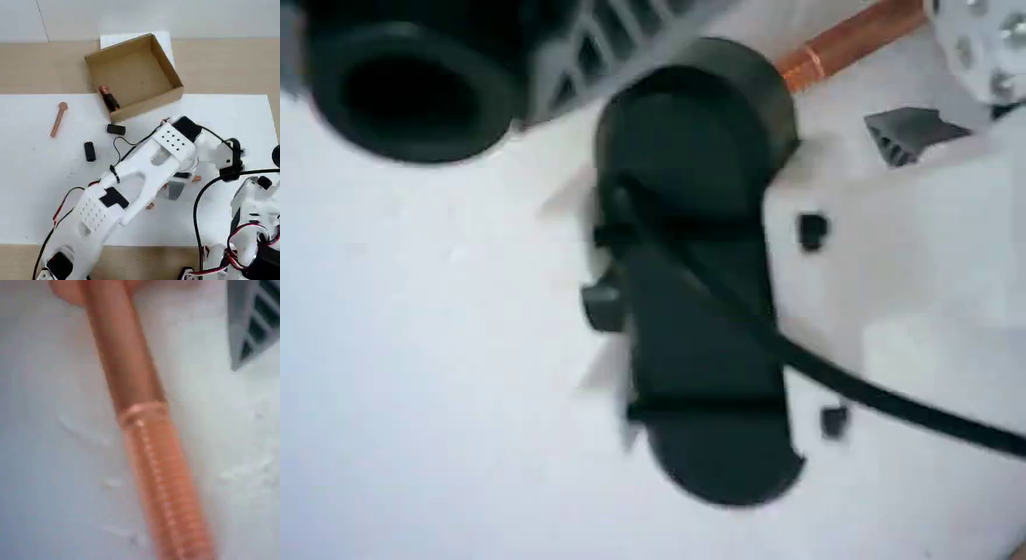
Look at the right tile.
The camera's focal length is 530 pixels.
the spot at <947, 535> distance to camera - 220 mm
